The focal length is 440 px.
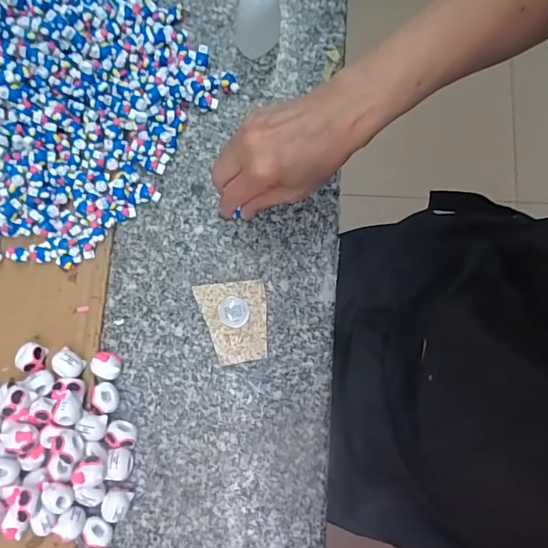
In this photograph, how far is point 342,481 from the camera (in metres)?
0.46

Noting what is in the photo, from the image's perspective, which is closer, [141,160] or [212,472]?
[212,472]

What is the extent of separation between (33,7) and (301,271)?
0.33m

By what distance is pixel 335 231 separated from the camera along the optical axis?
0.42 metres

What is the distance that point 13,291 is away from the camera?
382mm

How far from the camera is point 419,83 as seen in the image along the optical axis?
0.33m

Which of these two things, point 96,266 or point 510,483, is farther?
point 96,266

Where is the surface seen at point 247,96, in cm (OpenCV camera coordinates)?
(-2.7, -17.1, 44.7)

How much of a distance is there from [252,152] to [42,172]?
20.4 centimetres

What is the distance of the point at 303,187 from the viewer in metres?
0.35

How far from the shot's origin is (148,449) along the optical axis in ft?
1.18

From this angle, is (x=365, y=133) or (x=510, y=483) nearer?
(x=510, y=483)

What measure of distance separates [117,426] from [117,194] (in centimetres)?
20.4

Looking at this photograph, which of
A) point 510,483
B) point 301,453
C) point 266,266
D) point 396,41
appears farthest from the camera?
point 266,266

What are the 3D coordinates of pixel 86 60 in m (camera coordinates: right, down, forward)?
(-0.176, -0.199, 0.418)

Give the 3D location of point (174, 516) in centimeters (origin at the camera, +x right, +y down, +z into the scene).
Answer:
(-8.3, 20.3, 34.7)

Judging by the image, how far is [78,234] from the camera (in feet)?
1.27

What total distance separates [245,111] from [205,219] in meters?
0.11

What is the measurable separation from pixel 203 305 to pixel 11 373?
0.18 m

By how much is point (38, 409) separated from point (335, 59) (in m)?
0.42

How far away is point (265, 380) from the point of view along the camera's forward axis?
379 millimetres

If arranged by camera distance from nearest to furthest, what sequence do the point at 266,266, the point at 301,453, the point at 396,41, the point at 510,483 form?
the point at 510,483, the point at 396,41, the point at 301,453, the point at 266,266

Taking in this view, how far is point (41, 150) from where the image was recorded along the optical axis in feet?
1.31
